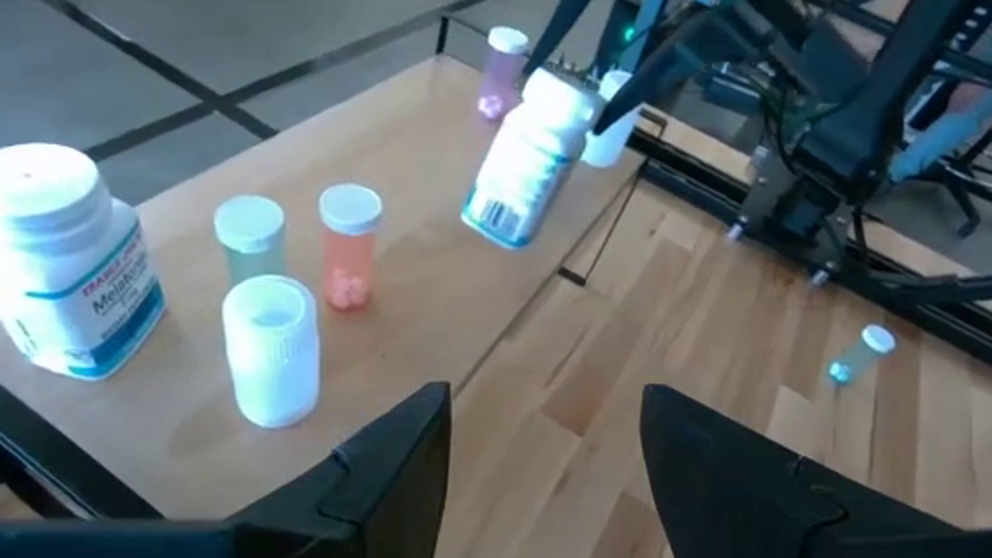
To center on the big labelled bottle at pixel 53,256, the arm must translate left.
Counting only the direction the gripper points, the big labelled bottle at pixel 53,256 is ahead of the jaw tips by 87 millimeters.
